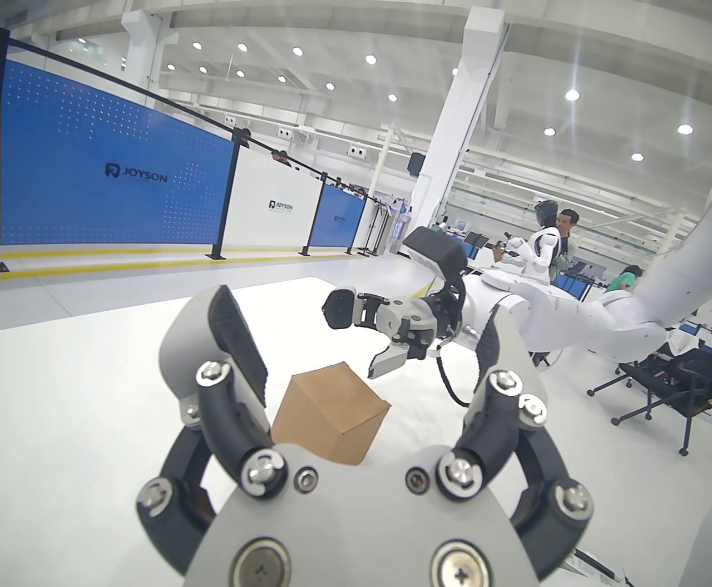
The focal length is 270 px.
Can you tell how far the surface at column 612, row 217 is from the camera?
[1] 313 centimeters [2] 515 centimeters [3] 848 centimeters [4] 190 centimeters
2
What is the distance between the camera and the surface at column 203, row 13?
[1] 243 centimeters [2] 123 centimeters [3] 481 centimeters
3
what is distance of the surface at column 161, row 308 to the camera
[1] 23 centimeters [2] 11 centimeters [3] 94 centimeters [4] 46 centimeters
4
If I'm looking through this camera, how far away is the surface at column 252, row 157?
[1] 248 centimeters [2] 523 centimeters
1
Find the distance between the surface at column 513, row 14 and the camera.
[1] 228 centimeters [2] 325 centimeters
2
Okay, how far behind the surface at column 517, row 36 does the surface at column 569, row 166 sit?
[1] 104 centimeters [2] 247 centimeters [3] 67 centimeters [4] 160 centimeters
4
